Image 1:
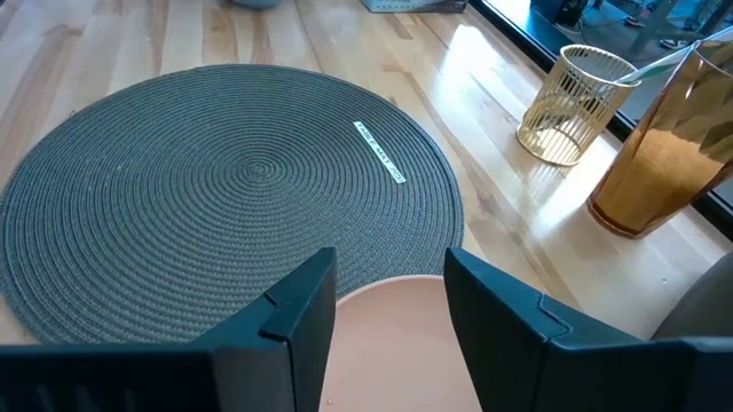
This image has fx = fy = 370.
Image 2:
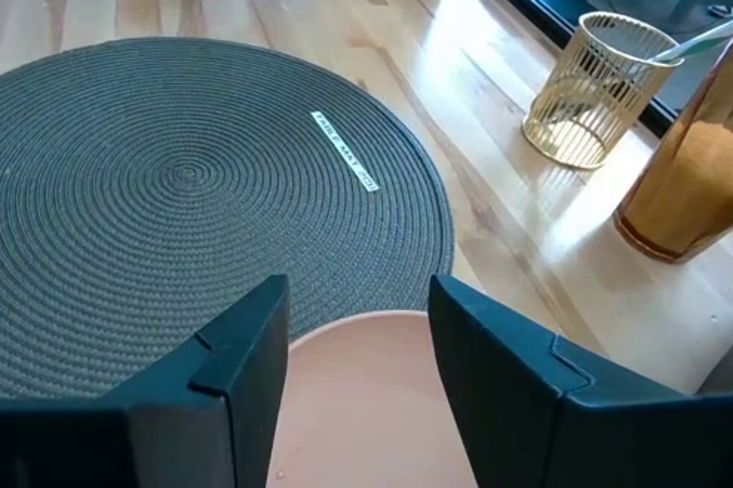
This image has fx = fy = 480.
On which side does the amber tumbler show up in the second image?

right

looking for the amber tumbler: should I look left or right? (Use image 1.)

right

